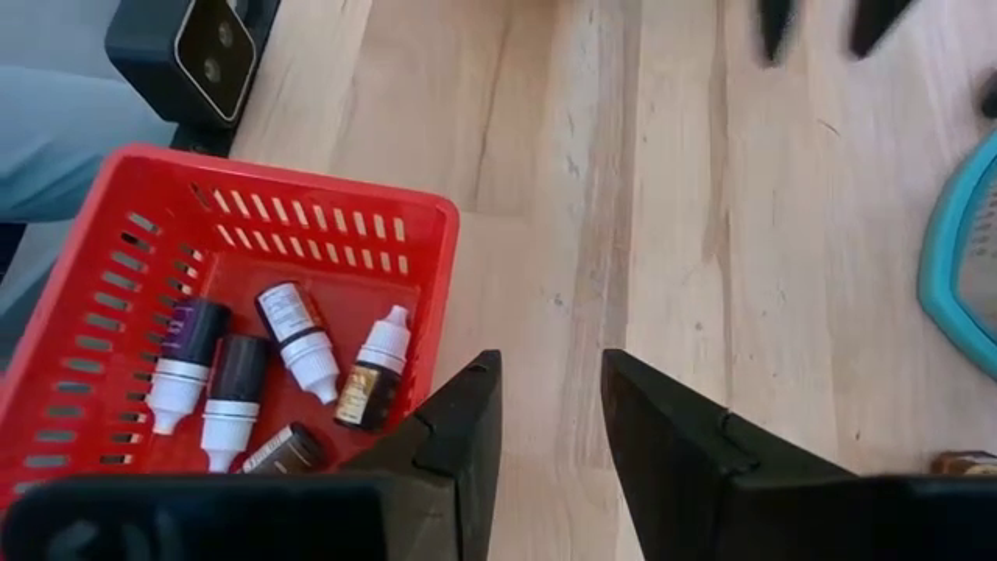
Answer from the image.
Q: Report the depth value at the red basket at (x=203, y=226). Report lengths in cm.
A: 19 cm.
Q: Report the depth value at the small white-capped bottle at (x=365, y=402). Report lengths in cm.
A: 18 cm.
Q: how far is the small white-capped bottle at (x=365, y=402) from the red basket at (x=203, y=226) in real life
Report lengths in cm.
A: 9 cm.
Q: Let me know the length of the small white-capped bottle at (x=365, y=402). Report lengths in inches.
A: 2 in.
